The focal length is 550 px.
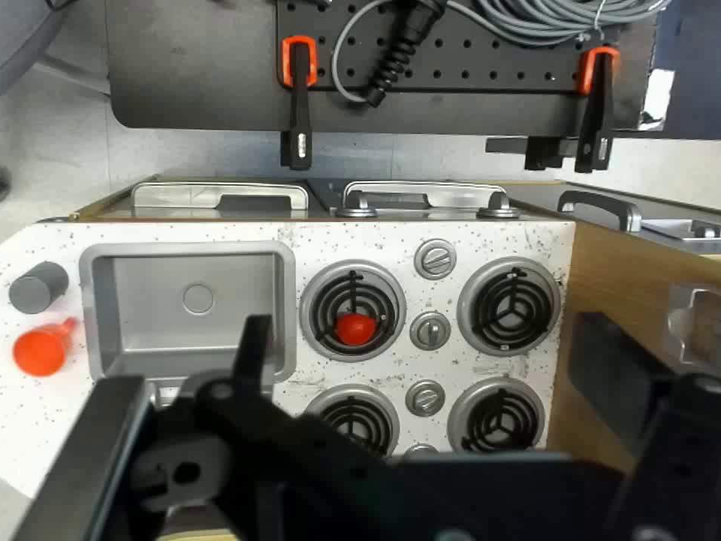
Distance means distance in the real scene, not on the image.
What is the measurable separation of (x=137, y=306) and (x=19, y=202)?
60.7 centimetres

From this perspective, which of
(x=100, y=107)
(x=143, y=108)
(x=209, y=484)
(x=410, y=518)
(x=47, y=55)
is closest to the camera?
(x=410, y=518)

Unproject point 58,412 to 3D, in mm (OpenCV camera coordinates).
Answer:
(-369, 173, 654)

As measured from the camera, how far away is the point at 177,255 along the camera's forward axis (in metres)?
0.639

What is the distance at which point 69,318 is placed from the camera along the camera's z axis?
2.074 feet

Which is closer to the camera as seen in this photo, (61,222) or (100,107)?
(61,222)

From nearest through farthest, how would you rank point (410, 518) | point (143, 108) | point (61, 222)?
point (410, 518) < point (143, 108) < point (61, 222)

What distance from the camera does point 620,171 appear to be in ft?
4.260

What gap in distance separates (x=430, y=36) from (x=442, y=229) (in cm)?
24.8

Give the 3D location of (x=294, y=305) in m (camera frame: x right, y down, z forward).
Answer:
(-0.081, 0.043, 0.667)

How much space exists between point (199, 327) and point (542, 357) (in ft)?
1.500

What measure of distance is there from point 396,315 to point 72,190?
0.806m

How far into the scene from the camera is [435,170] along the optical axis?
1.222m

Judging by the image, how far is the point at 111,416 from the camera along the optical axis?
0.328ft

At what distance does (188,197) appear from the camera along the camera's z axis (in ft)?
2.436

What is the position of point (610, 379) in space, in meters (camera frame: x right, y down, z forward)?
(0.063, 0.028, 0.144)

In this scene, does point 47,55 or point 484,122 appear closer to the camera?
point 484,122

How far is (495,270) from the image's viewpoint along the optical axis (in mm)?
696

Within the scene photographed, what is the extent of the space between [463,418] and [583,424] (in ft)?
0.480

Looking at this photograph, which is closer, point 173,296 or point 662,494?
point 662,494

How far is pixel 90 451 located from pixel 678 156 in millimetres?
1476

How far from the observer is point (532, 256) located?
0.703m

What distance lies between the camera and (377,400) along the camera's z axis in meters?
0.715
